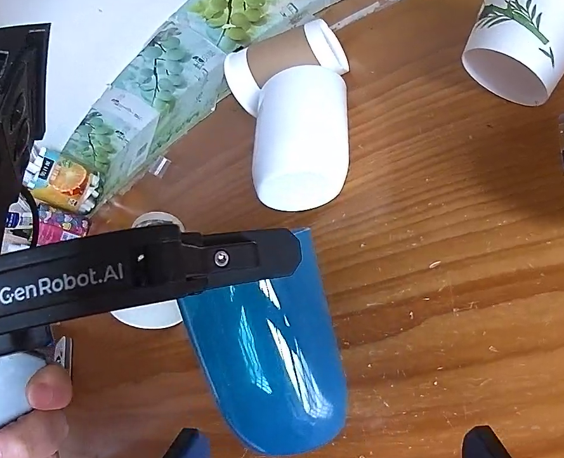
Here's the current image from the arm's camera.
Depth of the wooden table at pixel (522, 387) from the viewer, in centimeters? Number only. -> 13.5
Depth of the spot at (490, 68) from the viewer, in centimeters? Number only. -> 18.1
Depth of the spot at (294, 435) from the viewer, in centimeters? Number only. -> 14.8
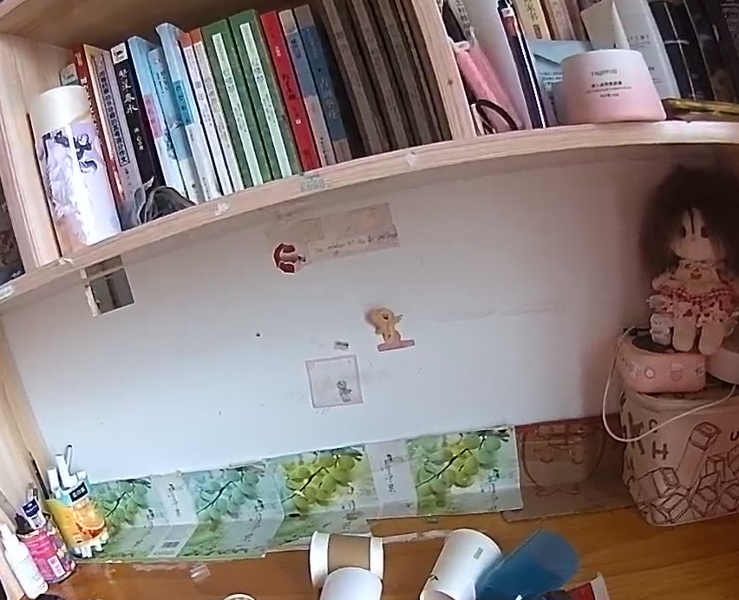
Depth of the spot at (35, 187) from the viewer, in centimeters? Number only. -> 43.5
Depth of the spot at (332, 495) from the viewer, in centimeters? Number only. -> 74.4
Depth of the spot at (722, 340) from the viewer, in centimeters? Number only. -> 53.6
